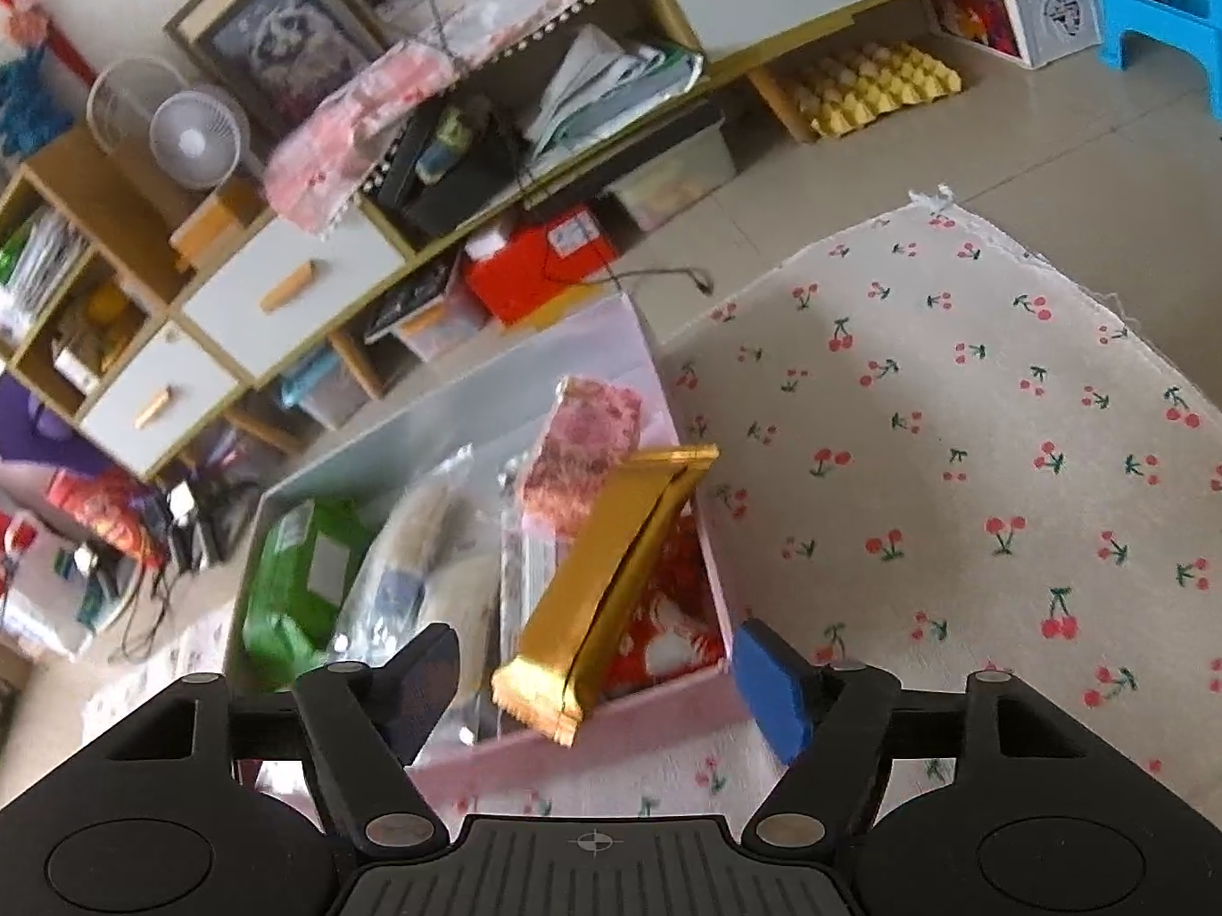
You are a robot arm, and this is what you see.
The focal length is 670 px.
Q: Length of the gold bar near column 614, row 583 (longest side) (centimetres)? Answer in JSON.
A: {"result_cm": 10.5}
